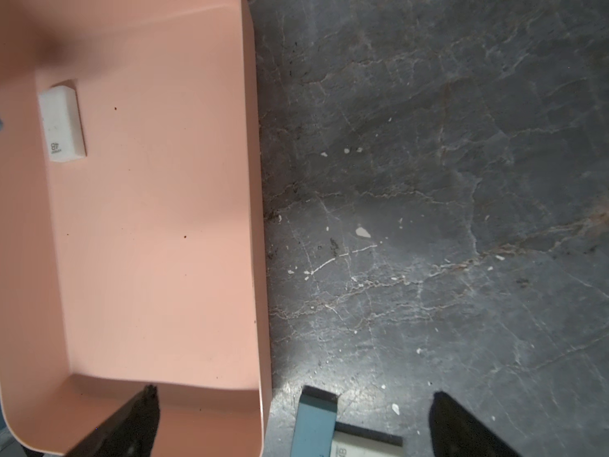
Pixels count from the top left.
If the white eraser at (58,105) were knocked directly away from the blue eraser at (315,421), would it slide toward the left or right edge of the picture?
(A) left
(B) right
(A)
If the robot visits the blue eraser at (315,421) first and then the white eraser at (58,105), which way does it travel between them, left or right?
(A) left
(B) right
(A)
Suppose the salmon-pink storage box at (121,238) gets flicked horizontally so it leaves the picture as soon as possible. Does it go right or left?
(A) right
(B) left
(B)
If the robot turns its camera a little to the left, does the salmon-pink storage box at (121,238) move toward the middle of the view?
(A) yes
(B) no
(A)
